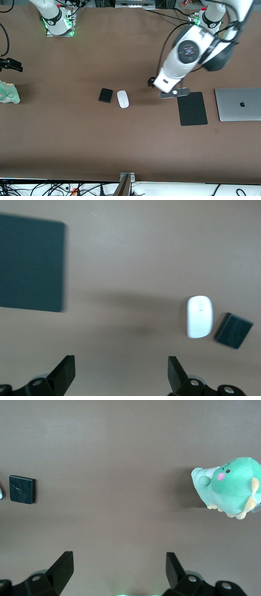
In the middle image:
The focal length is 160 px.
Is the phone at <233, 330> more than 5 centimeters wide, edge to edge? Return a boolean. -> True
What's the range from the camera to the mouse at <199, 316>? Use a full sentence. -> The z-distance from the camera to the mouse at <199, 316> is 38.6 centimeters.
